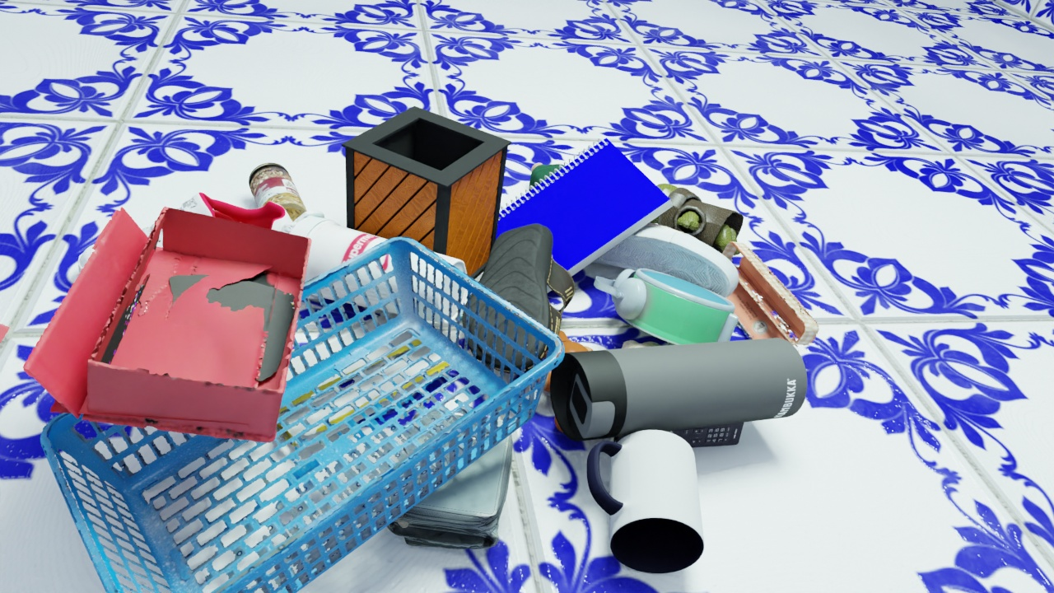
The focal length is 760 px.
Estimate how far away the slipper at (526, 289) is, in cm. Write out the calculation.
Edges: (547, 227), (487, 364)
True span across the line of sight ≈ 17.2 cm
Apparent span = sqrt((547 - 487)^2 + (364 - 227)^2) = 150 px
Depth = focal length * true span / apparent span = 760 * 17.2 / 150 = 87.1 cm
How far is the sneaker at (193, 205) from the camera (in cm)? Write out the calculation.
Edges: (70, 267), (288, 213)
True span across the line of sight ≈ 25.8 cm
Apparent span = sqrt((288 - 70)^2 + (267 - 213)^2) = 225 px
Depth = focal length * true span / apparent span = 760 * 25.8 / 225 = 87.1 cm
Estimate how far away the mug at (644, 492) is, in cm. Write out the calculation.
Edges: (646, 429), (646, 573)
True span across the line of sight ≈ 12.6 cm
Apparent span = 573 - 429 = 144 px
Depth = focal length * true span / apparent span = 760 * 12.6 / 144 = 66.5 cm
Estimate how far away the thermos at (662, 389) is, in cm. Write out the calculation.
Edges: (550, 399), (806, 376)
True span across the line of sight ≈ 25.1 cm
Apparent span = sqrt((806 - 550)^2 + (399 - 376)^2) = 257 px
Depth = focal length * true span / apparent span = 760 * 25.1 / 257 = 74.2 cm
